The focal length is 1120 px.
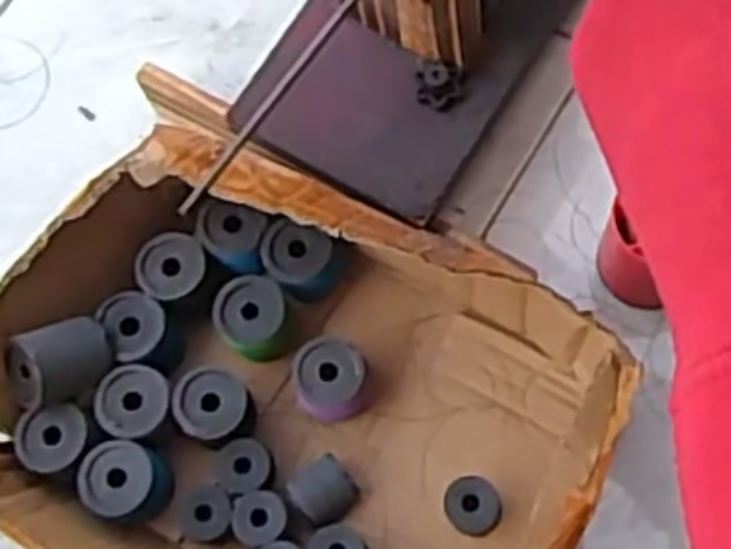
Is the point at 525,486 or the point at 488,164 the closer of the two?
the point at 525,486

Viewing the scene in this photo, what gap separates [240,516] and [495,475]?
15.7 cm

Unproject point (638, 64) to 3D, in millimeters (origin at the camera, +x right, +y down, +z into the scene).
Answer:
(47, -36, 190)

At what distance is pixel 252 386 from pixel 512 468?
0.580 feet

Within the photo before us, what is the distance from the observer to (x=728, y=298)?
0.178 metres

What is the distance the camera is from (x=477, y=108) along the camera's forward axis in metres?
0.716

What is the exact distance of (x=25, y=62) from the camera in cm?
84.1

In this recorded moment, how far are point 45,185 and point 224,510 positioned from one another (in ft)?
0.911

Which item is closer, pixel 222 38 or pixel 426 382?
pixel 426 382

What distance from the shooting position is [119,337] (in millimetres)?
703

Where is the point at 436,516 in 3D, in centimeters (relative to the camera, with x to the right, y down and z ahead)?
(4.4, 14.9, 69.1)

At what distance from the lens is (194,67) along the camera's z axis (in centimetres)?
82.1

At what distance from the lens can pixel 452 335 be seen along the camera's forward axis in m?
0.735

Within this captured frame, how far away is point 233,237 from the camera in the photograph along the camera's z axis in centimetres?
71.9

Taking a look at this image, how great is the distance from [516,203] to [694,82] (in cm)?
58.6

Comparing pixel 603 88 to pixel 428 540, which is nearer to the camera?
pixel 603 88

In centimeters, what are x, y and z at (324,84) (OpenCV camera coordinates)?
(-2.7, -12.5, 74.2)

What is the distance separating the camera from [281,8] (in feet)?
2.733

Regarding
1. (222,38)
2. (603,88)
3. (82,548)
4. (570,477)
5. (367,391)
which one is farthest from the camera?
(222,38)

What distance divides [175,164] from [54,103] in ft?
0.701

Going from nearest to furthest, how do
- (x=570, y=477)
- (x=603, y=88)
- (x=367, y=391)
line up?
(x=603, y=88) < (x=570, y=477) < (x=367, y=391)

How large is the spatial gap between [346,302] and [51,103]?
269mm

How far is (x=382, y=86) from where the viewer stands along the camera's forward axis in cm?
73.1
